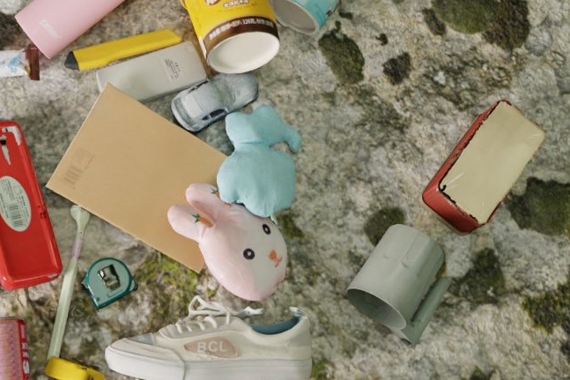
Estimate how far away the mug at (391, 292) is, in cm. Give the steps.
Edge pixels: (432, 238), (376, 323)
Actual size: about 12.5 cm
Apparent size = sqrt((432 - 376)^2 + (323 - 238)^2) = 102 px
Focal length: about 810 px
Depth = focal length * actual size / apparent size = 810 * 12.5 / 102 = 99.3 cm
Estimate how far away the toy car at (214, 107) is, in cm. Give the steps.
Edge pixels: (175, 119), (256, 78)
Actual size: about 11.4 cm
Apparent size = sqrt((256 - 175)^2 + (119 - 78)^2) = 91 px
Depth = focal length * actual size / apparent size = 810 * 11.4 / 91 = 101.5 cm
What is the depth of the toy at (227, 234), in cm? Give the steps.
Edge pixels: (185, 189), (280, 283)
Actual size: about 15.8 cm
Apparent size = sqrt((280 - 185)^2 + (283 - 189)^2) = 134 px
Depth = focal length * actual size / apparent size = 810 * 15.8 / 134 = 95.5 cm
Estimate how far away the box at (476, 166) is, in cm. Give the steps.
Edge pixels: (523, 114), (445, 221)
Actual size: about 17.3 cm
Apparent size = sqrt((523 - 445)^2 + (221 - 114)^2) = 132 px
Depth = focal length * actual size / apparent size = 810 * 17.3 / 132 = 106.2 cm
